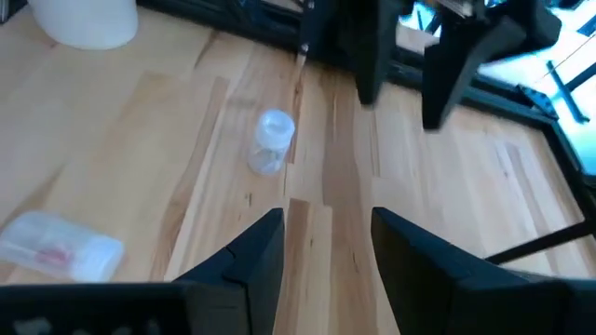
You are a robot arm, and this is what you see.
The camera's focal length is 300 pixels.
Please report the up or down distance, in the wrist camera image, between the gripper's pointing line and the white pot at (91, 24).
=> 8.6 cm up
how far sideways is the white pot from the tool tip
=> 22.6 cm to the left
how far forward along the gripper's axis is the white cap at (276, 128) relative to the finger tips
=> 15.8 cm
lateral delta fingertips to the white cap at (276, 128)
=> 3.5 cm to the left
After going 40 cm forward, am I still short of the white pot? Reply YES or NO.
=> NO
